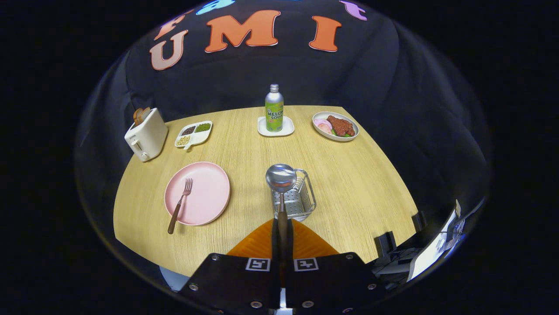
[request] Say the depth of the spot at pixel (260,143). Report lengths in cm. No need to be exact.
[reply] About 46 cm.
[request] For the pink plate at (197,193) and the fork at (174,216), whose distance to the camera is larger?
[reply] The pink plate.
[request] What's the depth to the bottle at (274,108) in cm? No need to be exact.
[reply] About 41 cm.
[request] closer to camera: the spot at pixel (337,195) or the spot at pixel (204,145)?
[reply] The spot at pixel (337,195).
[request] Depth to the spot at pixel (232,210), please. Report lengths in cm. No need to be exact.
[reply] About 30 cm.
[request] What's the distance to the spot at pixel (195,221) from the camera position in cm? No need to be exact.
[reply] About 26 cm.
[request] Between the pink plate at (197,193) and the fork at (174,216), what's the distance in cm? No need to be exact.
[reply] About 10 cm.
